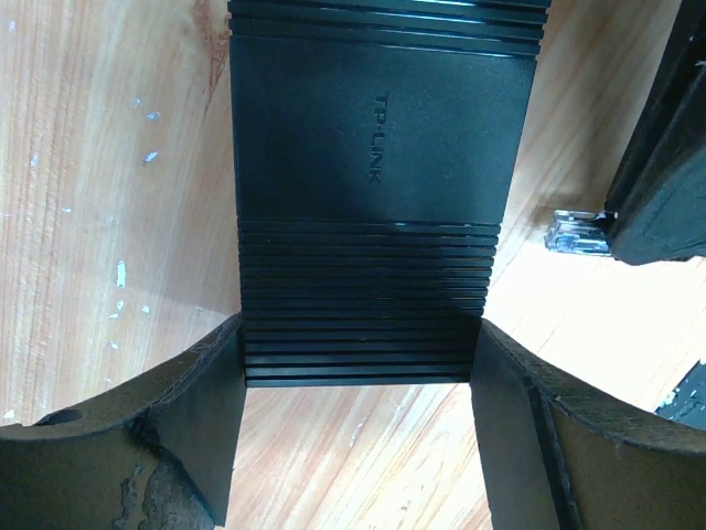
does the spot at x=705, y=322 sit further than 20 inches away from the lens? no
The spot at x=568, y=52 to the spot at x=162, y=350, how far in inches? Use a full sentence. The direct distance between the spot at x=568, y=52 and the spot at x=162, y=350 works out to 5.9 inches.
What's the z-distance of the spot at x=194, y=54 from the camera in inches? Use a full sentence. The distance between the lens and the spot at x=194, y=54 is 4.7 inches.
